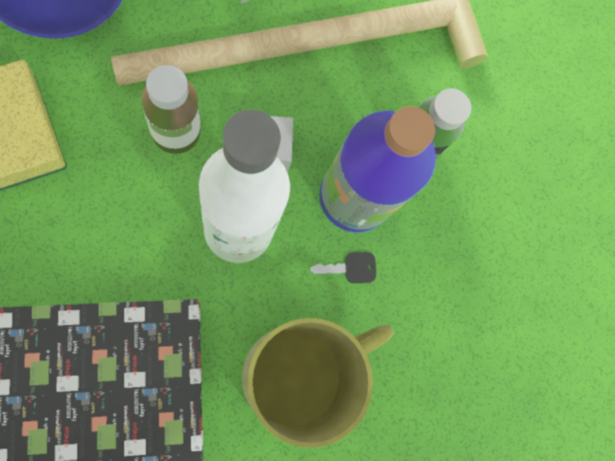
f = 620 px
- the bottle at (379, 168)-the sponge at (8, 125) closer to camera: the bottle
- camera range to the hammer at (313, 39): 22 inches
- camera proximity the spot at (1, 264) vs the spot at (322, 326): the spot at (322, 326)
- the sponge at (8, 125) → the bottle at (379, 168) length: 12 inches
- depth at the spot at (324, 414): 20 inches
- the spot at (204, 204) depth: 16 inches
- the spot at (27, 119) z distance from camera: 20 inches
- the spot at (30, 64)-the spot at (179, 100) closer to camera: the spot at (179, 100)
